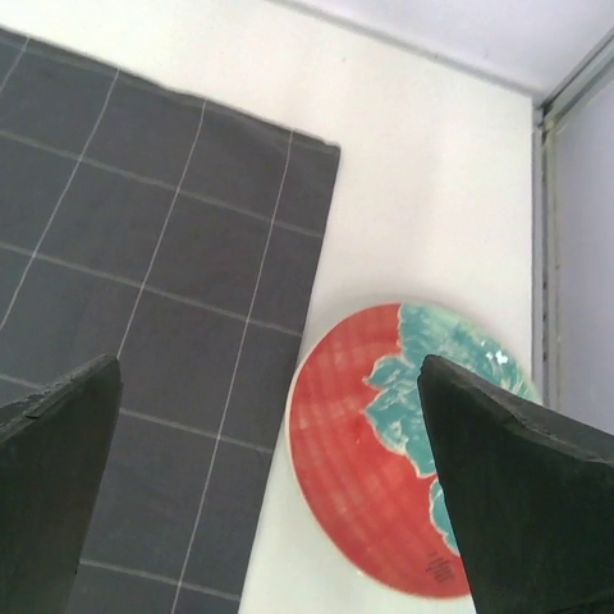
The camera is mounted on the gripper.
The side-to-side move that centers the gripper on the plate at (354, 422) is 6.3 centimetres to the right.
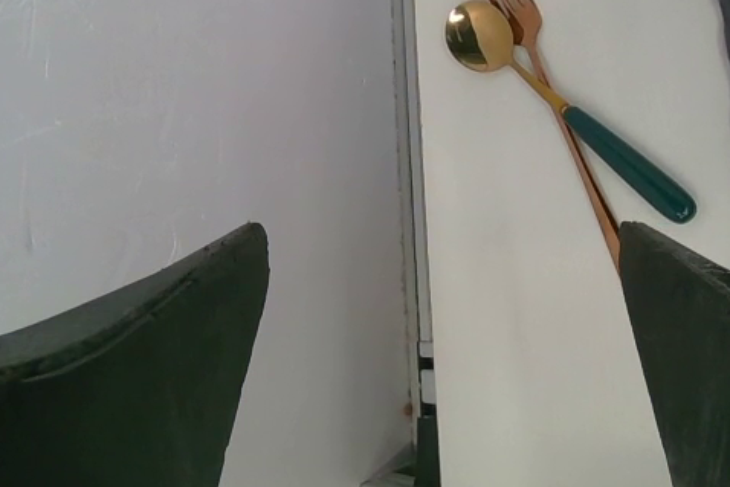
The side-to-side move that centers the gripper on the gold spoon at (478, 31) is 2.0 centimetres to the right.
